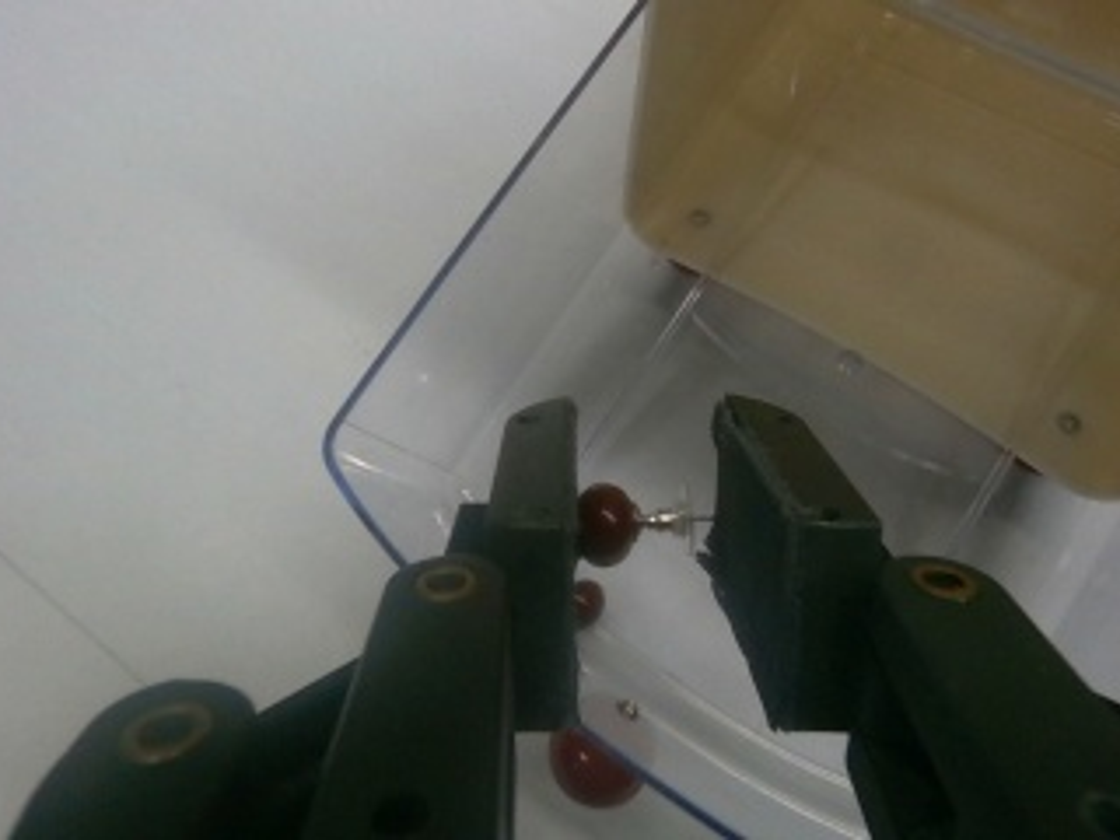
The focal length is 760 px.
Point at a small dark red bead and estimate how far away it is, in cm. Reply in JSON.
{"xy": [600, 778], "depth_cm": 12.2}
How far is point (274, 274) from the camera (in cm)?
20.2
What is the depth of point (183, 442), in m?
0.182
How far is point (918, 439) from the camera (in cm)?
18.2
